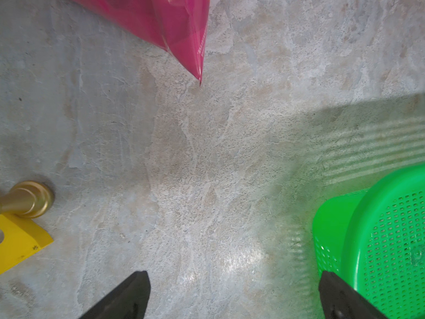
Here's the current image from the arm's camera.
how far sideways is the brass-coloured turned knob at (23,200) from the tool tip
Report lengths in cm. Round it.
left 17 centimetres
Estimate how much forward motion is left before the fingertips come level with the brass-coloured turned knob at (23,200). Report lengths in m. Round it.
0.06 metres
